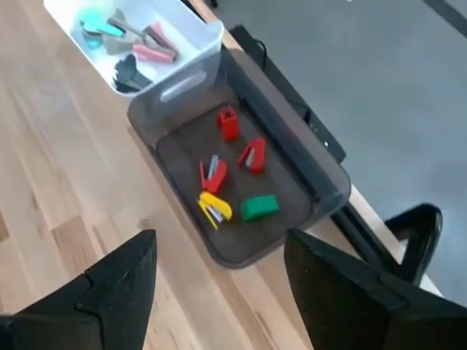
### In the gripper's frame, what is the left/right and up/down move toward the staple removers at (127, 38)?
left: 98 mm / up: 83 mm

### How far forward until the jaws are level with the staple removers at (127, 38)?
378 mm

